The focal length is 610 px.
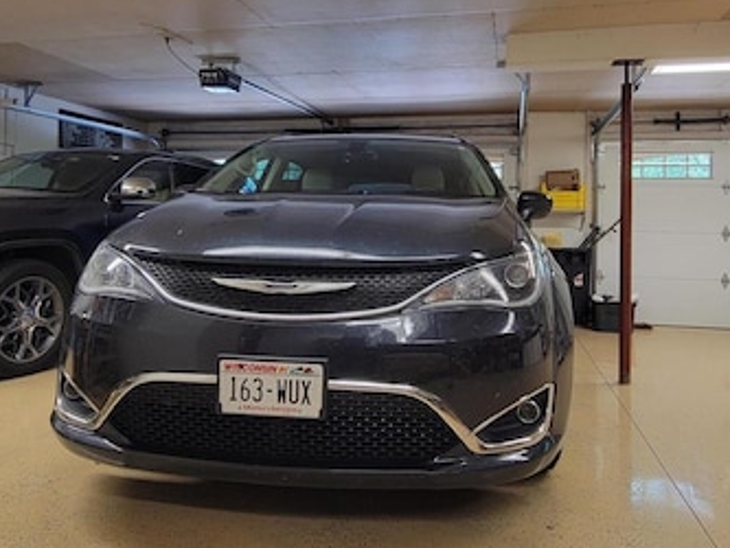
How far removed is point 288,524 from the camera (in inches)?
74.6

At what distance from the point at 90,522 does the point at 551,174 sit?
6378 millimetres

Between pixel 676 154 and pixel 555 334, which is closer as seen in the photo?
pixel 555 334

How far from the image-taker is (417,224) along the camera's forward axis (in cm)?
178

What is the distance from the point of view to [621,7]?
3.76m

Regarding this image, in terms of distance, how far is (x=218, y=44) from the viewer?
4.79 meters

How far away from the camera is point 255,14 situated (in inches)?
159

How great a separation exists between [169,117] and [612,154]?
19.3ft

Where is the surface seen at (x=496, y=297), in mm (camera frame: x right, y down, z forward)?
(354, 52, 1628)

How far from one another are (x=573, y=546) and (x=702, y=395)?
7.68 feet

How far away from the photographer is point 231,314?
5.27ft

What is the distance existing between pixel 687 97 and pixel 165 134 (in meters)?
6.83

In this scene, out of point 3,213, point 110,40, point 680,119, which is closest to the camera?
point 3,213

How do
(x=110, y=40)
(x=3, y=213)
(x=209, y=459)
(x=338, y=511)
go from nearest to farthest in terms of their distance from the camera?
(x=209, y=459) → (x=338, y=511) → (x=3, y=213) → (x=110, y=40)

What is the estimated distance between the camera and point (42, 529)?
190 cm

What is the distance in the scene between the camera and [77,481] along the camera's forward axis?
2222mm

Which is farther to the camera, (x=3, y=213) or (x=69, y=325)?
(x=3, y=213)

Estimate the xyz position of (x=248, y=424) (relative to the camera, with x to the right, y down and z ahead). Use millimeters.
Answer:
(-289, 365, 1596)

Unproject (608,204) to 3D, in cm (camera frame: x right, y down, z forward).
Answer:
(294, -87, 717)

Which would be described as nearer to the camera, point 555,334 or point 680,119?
point 555,334

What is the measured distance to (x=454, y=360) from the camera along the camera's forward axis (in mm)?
1535

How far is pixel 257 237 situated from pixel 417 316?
0.51 m

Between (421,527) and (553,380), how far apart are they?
1.96 ft
